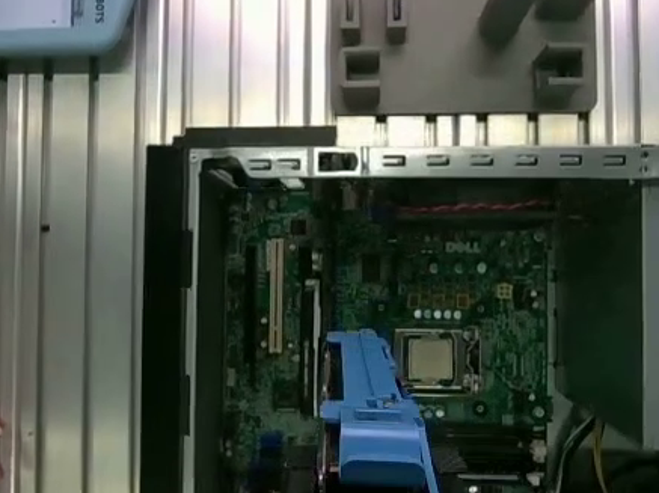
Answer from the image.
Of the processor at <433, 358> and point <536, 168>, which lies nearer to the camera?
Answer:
Point <536, 168>.
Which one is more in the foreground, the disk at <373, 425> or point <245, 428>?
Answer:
The disk at <373, 425>.
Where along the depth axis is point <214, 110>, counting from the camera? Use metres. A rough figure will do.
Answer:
About 0.49 m.
